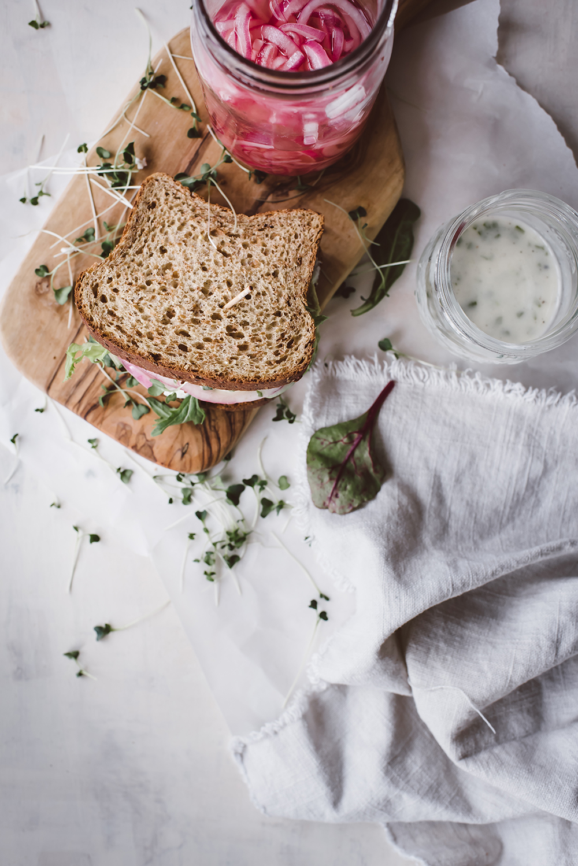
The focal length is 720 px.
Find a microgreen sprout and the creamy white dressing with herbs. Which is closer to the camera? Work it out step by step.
Microgreen sprout: pixel (309, 647), depth ≈ 39.2 cm
Creamy white dressing with herbs: pixel (505, 279), depth ≈ 35.0 cm
Comparison: 35.0 < 39.2
Answer: creamy white dressing with herbs
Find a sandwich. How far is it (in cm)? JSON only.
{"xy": [205, 297], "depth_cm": 33.7}
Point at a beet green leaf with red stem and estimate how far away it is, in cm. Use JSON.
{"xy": [345, 462], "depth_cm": 36.3}
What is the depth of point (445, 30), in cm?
36.6
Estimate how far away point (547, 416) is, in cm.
37.3
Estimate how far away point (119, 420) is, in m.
0.36
